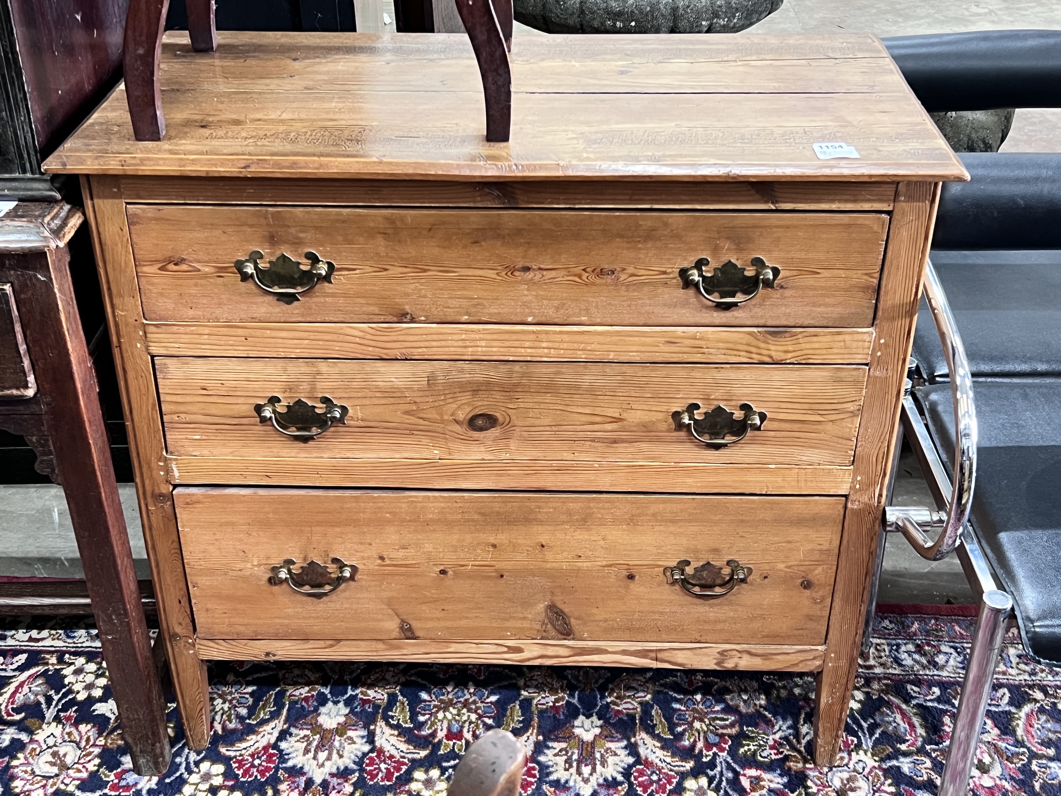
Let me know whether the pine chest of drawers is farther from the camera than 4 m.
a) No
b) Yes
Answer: a
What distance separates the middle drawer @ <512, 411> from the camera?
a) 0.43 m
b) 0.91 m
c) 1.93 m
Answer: c
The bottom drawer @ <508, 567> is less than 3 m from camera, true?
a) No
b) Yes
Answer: b
